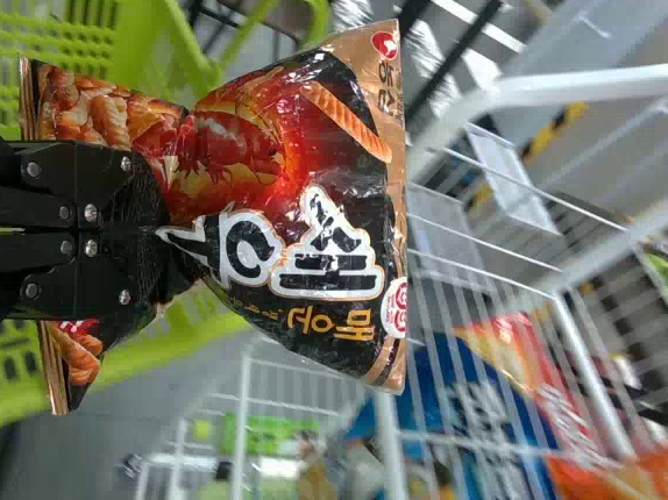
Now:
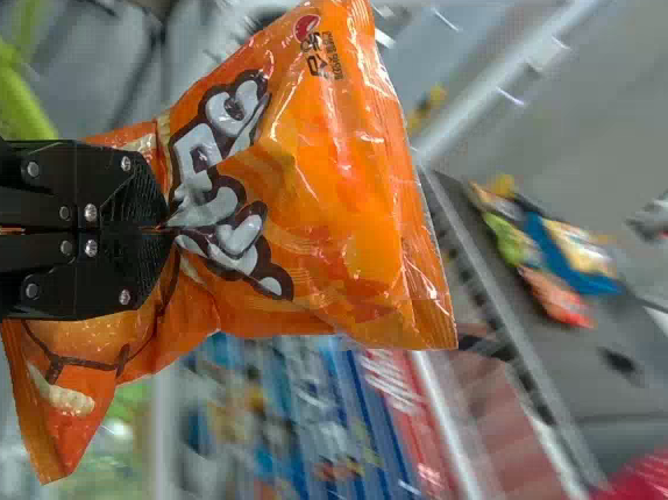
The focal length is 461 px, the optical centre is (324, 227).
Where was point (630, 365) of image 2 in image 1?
out of view
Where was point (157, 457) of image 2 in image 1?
out of view
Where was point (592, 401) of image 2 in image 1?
out of view
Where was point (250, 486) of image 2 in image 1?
out of view
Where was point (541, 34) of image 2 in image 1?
out of view
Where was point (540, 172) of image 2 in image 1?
out of view
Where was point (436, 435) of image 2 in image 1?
out of view
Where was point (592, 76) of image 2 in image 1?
out of view
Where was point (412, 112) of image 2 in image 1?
[545, 127]
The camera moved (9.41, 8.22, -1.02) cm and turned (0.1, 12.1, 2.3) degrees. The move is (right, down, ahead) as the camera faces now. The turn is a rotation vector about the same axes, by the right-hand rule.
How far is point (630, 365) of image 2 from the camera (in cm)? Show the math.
Same point in image 1: out of view, so can't triangulate
Depth by eye ≈ 128.0 cm
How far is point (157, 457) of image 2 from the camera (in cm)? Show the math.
Same point in image 1: out of view, so can't triangulate
Depth by eye ≈ 42.9 cm
